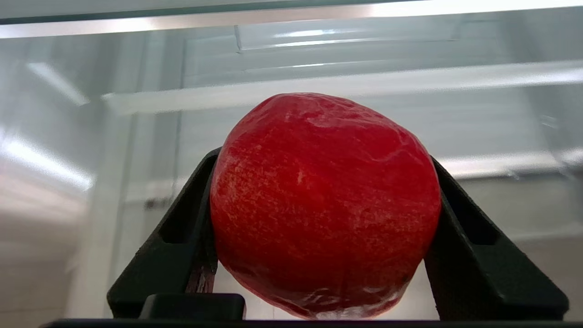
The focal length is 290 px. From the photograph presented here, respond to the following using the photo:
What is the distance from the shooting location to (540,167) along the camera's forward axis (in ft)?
0.96

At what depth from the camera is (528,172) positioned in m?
0.30
